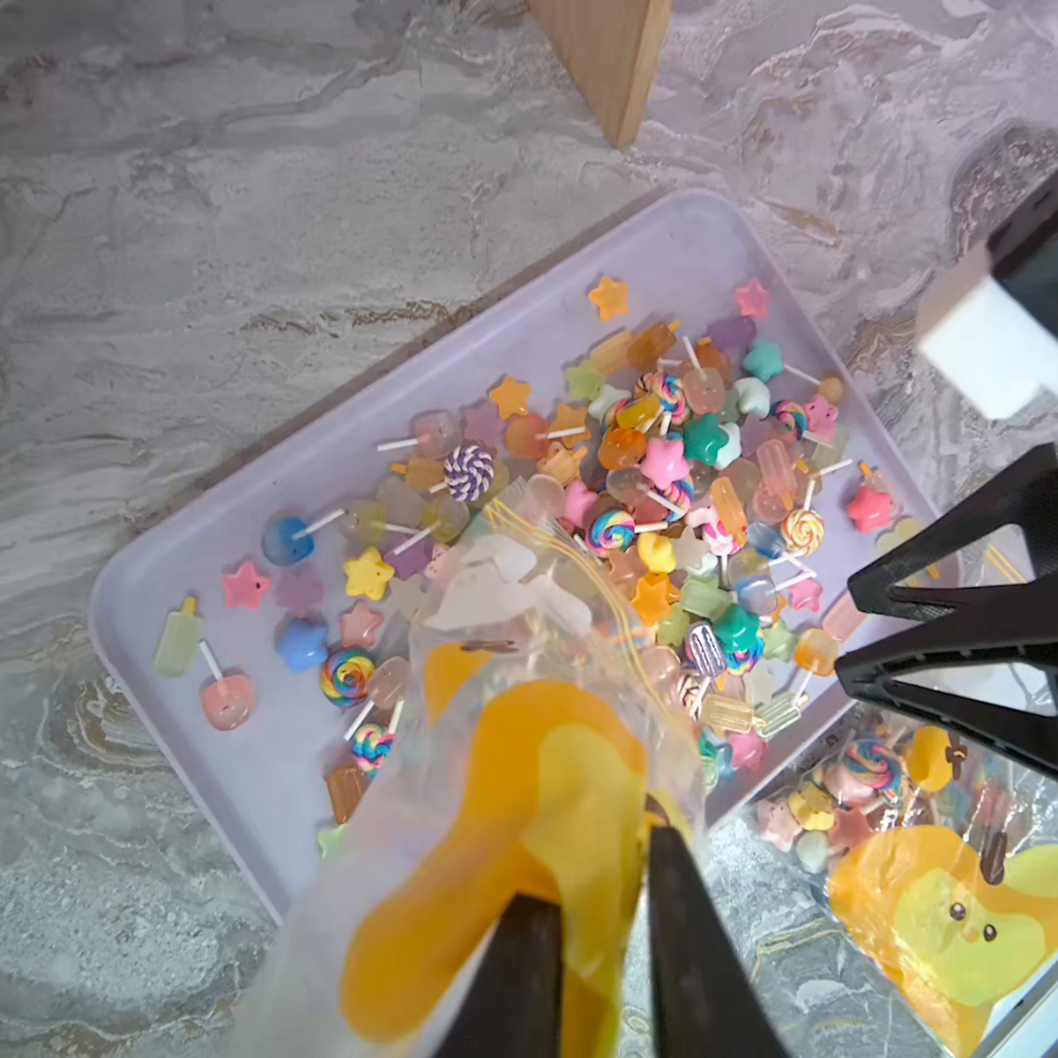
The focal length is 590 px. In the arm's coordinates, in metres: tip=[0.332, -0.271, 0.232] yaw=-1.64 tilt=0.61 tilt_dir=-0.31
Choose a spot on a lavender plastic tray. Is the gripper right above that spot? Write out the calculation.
Lavender plastic tray: at (211, 569)
Going straight down, the gripper lands at: (610, 855)
Gap right in the image ≈ -0.160 m
Gap up in the image ≈ 0.052 m
Image right, in the arm's axes = (cos(yaw), sin(yaw)) = (cos(-1.64), sin(-1.64)) = (-0.069, -0.998)
Image up, in the arm's axes = (-sin(yaw), cos(yaw)) = (0.998, -0.069)
Move = gap right × image right + gap up × image up = -0.160 × (-0.069, -0.998) + 0.052 × (0.998, -0.069) = (0.063, 0.156) m
Goal = tip + move = (0.332, -0.271) + (0.063, 0.156) = (0.395, -0.115) m
Distance to move = √(0.063² + 0.156²) = 0.168 m
Lined up (within 0.02 m)? 0.168 ≥ 0.02, so no
